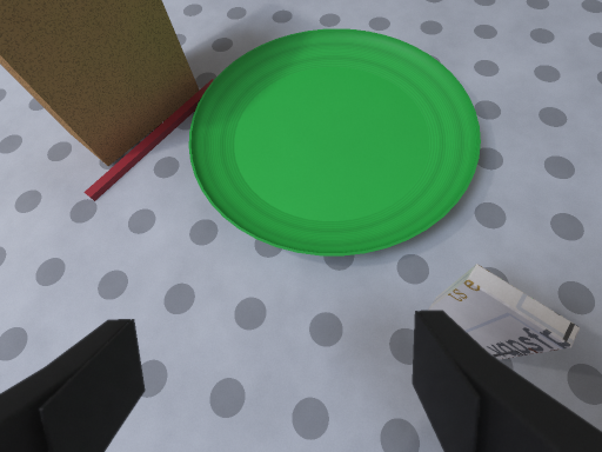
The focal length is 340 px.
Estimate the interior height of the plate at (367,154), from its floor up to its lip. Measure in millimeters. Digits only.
16
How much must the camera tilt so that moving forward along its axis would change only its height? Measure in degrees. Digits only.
26
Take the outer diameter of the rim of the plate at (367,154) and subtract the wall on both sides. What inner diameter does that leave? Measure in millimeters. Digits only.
228
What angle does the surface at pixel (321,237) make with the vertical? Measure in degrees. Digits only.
69
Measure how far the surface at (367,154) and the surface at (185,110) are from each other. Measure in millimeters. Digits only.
169
